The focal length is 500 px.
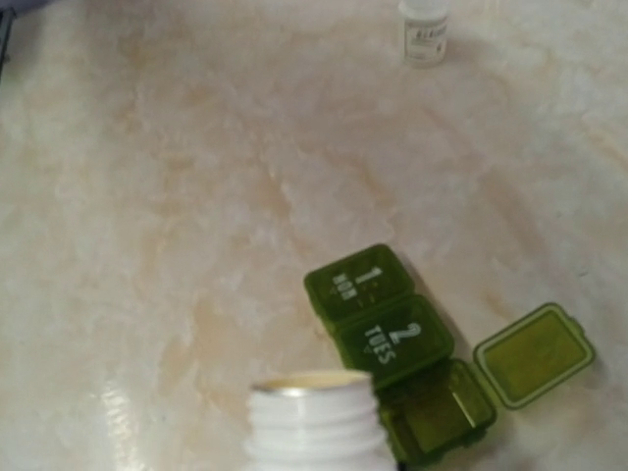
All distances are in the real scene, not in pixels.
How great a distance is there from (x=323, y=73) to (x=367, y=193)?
125mm

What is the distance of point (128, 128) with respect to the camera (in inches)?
13.08

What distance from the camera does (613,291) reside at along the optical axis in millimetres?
210

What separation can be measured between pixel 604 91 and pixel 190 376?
0.312 metres

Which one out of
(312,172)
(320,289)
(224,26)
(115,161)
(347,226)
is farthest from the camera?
(224,26)

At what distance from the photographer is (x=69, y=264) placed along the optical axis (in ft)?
0.846

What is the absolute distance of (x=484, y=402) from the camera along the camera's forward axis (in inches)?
6.53

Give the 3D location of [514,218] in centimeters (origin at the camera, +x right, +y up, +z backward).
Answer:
(10.5, 0.9, -24.4)

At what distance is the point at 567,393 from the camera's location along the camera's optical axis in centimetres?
18.4

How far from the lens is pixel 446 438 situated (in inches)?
6.44

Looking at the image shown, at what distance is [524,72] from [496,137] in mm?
80

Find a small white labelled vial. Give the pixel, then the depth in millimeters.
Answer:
(424, 31), 313 millimeters

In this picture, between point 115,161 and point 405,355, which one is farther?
point 115,161

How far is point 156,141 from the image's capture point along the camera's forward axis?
1.040 ft

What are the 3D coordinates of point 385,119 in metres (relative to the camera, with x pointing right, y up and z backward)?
(0.047, 0.073, -0.305)

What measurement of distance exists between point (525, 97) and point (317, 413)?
0.962 feet

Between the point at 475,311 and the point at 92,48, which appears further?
the point at 92,48

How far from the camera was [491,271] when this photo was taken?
0.741 feet
